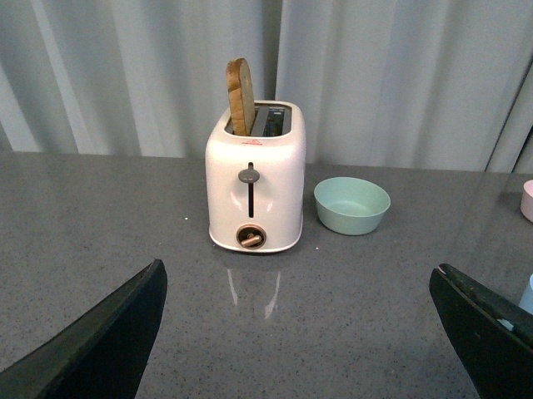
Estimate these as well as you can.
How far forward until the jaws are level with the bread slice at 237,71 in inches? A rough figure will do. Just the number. 14
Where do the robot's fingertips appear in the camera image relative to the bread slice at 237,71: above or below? Below.
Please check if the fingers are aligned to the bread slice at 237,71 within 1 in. No.
